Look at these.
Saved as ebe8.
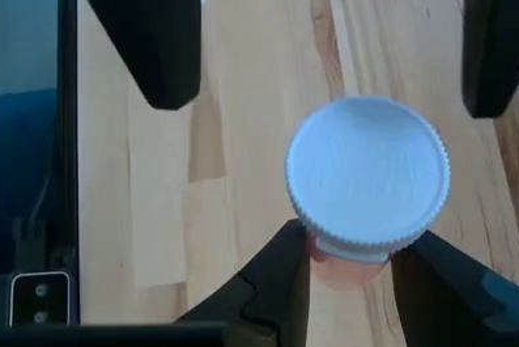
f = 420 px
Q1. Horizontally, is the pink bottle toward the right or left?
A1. Right

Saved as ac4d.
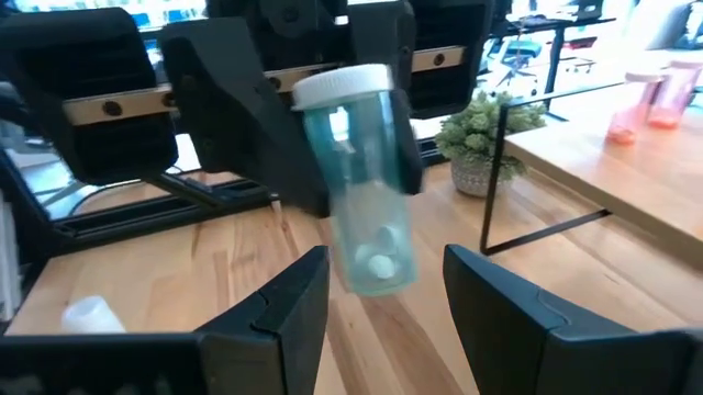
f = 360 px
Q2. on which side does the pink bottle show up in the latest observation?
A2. Right

